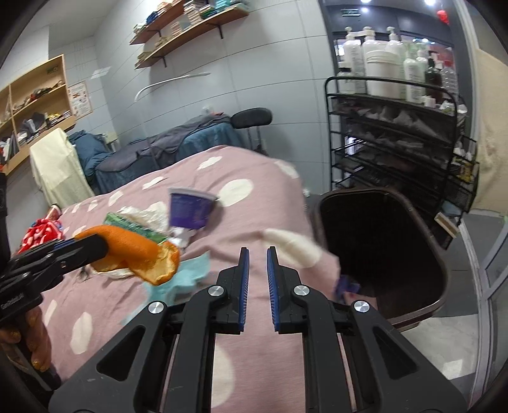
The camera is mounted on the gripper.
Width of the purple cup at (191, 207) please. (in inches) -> In reality, the purple cup at (191, 207) is 2.7 inches wide.
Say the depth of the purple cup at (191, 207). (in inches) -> The purple cup at (191, 207) has a depth from the camera of 11.2 inches.
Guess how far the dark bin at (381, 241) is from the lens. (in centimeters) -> The estimated depth of the dark bin at (381, 241) from the camera is 40.6 centimeters.
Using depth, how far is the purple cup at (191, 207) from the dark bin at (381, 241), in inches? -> Measured point to point, the purple cup at (191, 207) and the dark bin at (381, 241) are 17.1 inches apart.
